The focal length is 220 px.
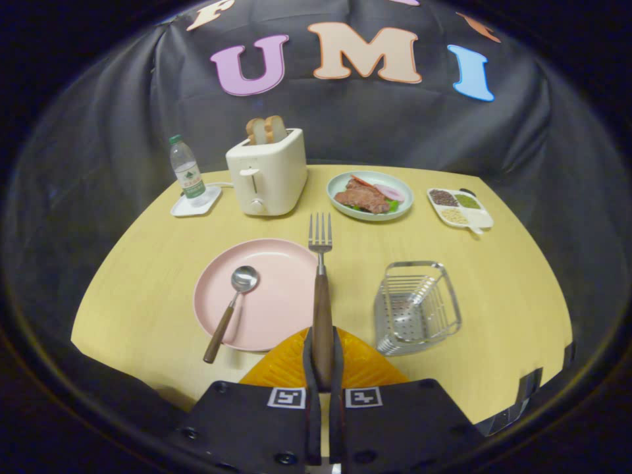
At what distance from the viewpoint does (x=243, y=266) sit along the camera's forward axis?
0.34 m

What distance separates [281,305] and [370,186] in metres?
0.38

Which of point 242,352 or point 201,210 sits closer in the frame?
point 242,352

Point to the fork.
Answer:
[320, 264]

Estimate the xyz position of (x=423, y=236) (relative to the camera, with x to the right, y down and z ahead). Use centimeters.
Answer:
(22.1, -0.3, 40.6)

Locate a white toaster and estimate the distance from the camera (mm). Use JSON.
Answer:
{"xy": [266, 171], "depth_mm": 386}

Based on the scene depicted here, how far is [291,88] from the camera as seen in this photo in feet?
1.85

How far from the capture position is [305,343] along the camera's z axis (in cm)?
11.3

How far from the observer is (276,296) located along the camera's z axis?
1.023ft

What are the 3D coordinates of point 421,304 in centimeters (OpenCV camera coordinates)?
(15.5, 11.3, 27.6)

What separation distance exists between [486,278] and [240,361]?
0.45 meters

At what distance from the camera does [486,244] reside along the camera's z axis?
1.228 feet

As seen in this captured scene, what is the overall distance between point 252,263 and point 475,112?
2.936 ft

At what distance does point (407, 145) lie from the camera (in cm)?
65.5

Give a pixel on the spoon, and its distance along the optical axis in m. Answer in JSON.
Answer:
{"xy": [230, 309], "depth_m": 0.263}

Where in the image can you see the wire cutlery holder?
[417, 308]

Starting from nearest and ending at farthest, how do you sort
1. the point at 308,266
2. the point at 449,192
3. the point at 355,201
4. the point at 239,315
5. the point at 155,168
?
the point at 239,315 → the point at 308,266 → the point at 355,201 → the point at 449,192 → the point at 155,168

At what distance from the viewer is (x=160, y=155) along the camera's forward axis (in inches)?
29.14

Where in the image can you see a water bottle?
(186,170)

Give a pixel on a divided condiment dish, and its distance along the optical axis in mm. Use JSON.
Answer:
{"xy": [459, 209], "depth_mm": 456}

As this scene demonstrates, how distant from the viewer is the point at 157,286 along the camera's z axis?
33.4 centimetres

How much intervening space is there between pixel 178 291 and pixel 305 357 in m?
0.34

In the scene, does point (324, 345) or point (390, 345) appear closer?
point (324, 345)
